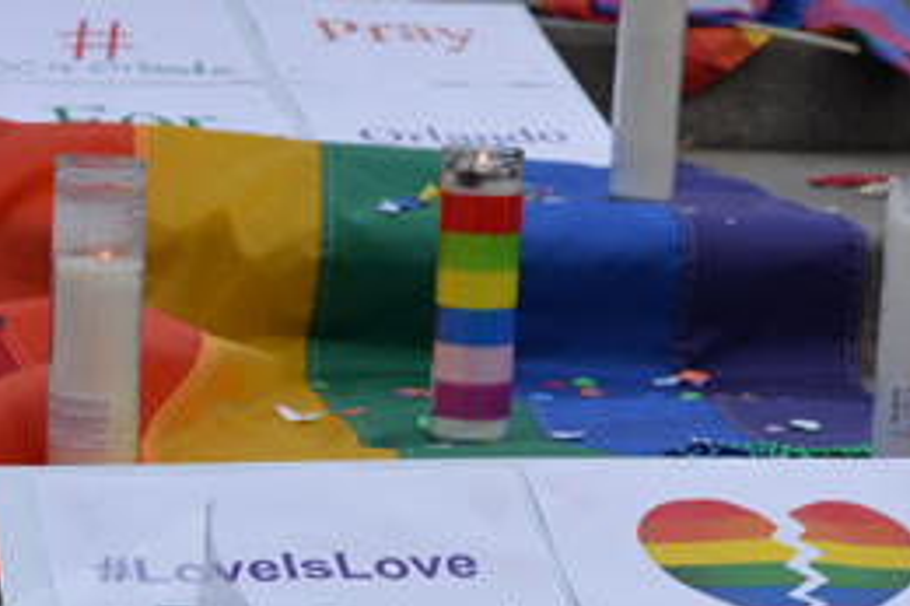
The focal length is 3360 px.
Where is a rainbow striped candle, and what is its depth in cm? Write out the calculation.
Pixel: (477, 292)
Edges: (467, 439), (484, 148)
Size in the image = √((484 − 467)² + (439 − 148)²) = 291 px
Actual size ≈ 17.1 cm
Depth = focal length × actual size / size in the image = 3360 × 17.1 / 291 = 197.4 cm
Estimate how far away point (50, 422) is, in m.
1.849
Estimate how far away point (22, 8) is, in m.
2.457
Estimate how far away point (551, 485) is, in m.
1.847
